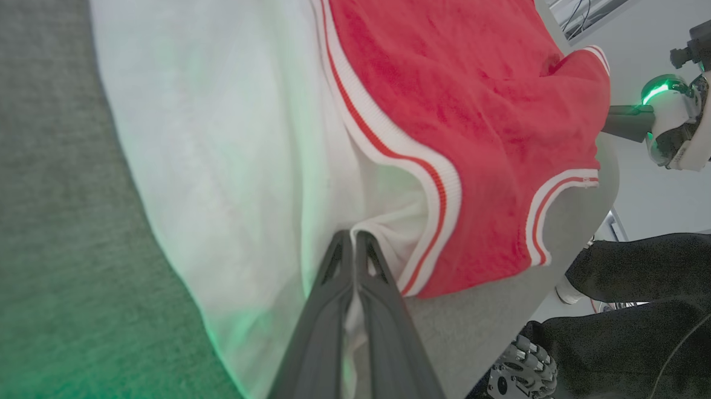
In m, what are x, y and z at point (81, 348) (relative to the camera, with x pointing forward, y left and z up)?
(0.064, 0.061, -0.033)

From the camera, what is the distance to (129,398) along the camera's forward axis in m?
0.068

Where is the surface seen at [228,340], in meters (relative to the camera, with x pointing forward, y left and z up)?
(0.076, 0.032, -0.036)

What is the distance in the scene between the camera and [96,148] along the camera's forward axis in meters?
0.067

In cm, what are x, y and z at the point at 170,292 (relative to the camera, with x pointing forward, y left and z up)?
(7.2, 4.5, -2.3)

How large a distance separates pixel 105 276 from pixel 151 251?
10 mm

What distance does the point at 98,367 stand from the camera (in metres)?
0.065

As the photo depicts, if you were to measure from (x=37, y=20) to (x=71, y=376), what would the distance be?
83mm

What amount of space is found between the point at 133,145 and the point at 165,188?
0.013 m

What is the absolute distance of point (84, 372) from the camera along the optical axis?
0.210 ft

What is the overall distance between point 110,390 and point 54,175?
1.97 inches

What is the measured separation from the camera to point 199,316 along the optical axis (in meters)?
0.075

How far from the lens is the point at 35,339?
0.060m

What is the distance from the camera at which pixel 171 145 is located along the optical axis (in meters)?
0.074

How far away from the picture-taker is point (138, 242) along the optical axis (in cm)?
6.9

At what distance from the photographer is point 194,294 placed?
0.074 m
